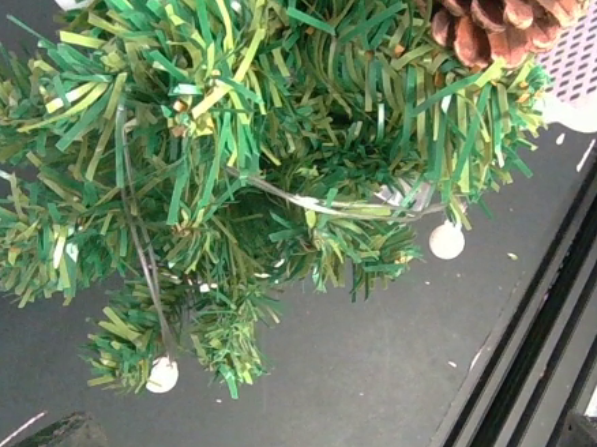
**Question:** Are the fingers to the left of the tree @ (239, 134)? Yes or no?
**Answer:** no

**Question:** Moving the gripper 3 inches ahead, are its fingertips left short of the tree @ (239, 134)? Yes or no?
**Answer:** no

